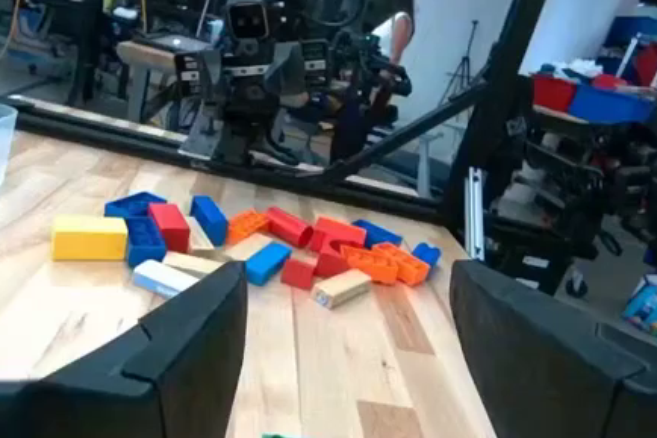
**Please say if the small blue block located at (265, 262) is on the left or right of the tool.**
left

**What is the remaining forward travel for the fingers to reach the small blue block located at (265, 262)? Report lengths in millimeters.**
286

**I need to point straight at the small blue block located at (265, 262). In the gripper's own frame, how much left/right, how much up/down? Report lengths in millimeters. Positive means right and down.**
(-44, 142)

